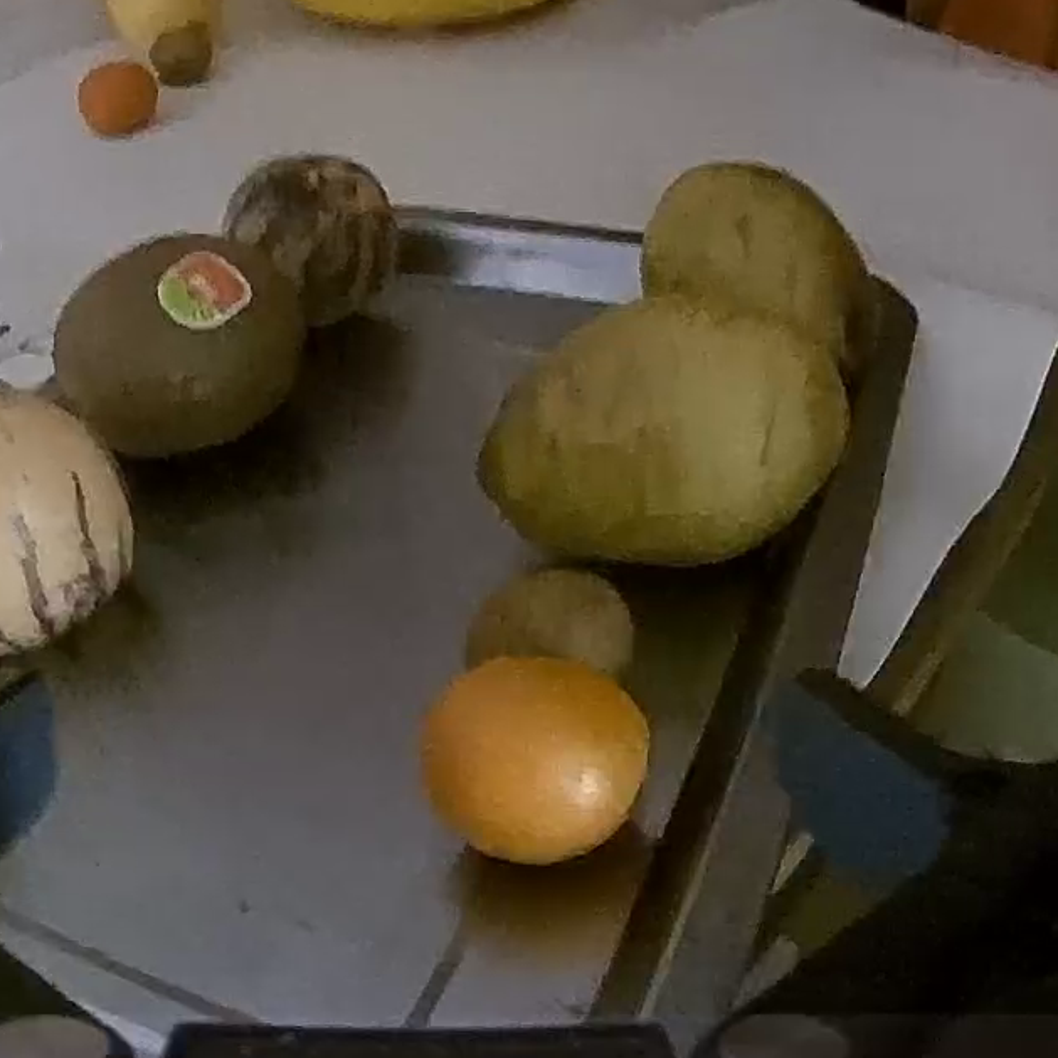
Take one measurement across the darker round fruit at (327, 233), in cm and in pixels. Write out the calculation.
Actual span ~ 4.8 cm
Edge pixels: (261, 163), (381, 290)
Apparent span = sqrt((381 - 261)**2 + (290 - 163)**2) = 175 px
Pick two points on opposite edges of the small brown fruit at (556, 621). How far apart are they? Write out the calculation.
Actual span ~ 2.7 cm
Edge pixels: (477, 615), (634, 627)
Apparent span = sqrt((634 - 477)**2 + (627 - 615)**2) = 157 px
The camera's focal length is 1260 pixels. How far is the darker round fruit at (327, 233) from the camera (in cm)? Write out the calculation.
Depth = focal length * actual span / apparent span = 1260 * 4.8 / 175 = 34.6 cm
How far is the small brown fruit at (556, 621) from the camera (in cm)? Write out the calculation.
Depth = focal length * actual span / apparent span = 1260 * 2.7 / 157 = 21.7 cm
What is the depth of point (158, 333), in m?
0.28
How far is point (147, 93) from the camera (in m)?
0.51
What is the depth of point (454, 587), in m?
0.26
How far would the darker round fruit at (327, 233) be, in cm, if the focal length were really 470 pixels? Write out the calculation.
Depth = focal length * actual span / apparent span = 470 * 4.8 / 175 = 12.9 cm
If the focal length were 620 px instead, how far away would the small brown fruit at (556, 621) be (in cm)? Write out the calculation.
Depth = focal length * actual span / apparent span = 620 * 2.7 / 157 = 10.7 cm
